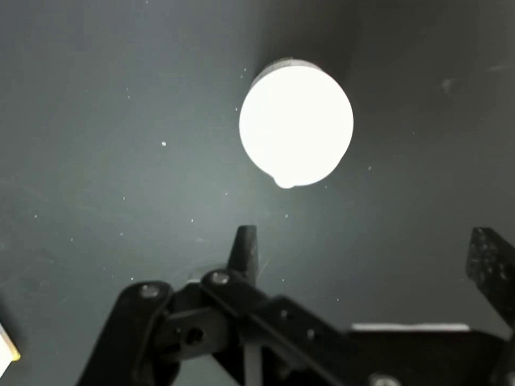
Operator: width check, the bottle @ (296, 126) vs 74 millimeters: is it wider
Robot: No
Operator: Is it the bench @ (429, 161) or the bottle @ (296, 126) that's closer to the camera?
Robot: The bottle
